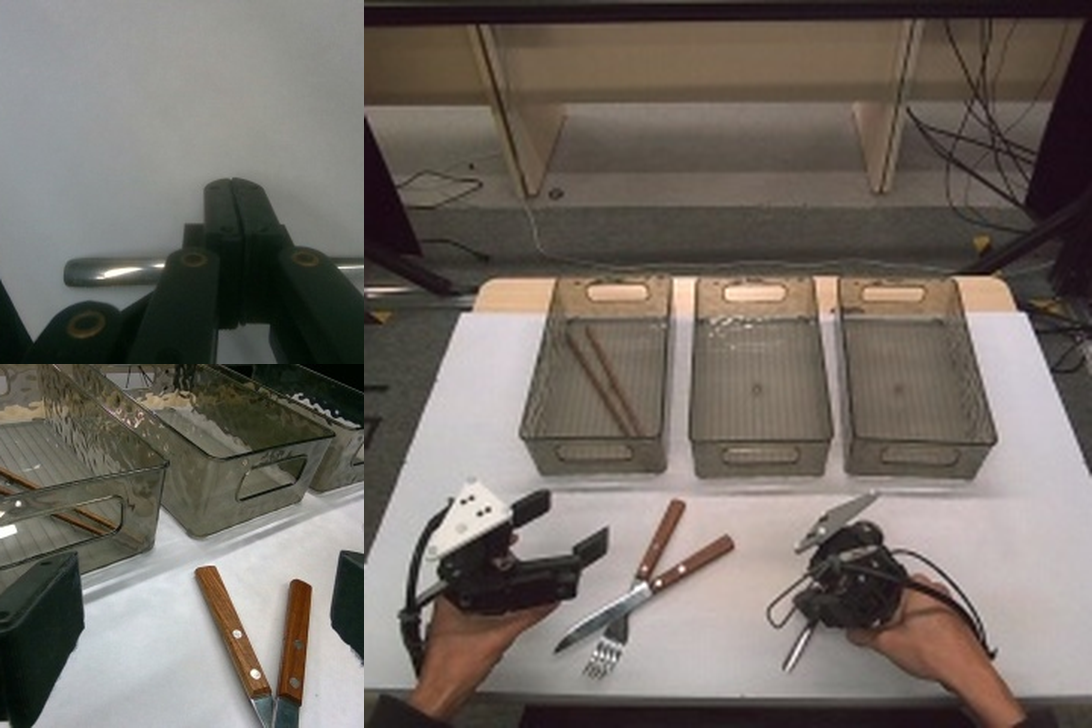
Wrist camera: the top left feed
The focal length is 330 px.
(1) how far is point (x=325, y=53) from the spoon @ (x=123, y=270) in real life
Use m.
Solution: 0.101
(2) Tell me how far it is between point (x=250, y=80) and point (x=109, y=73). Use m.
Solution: 0.055
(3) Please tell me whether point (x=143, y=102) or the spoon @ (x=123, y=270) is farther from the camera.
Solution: point (x=143, y=102)
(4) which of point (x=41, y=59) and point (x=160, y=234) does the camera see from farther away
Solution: point (x=41, y=59)
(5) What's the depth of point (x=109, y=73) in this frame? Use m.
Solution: 0.132
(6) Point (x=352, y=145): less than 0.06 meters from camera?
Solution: No
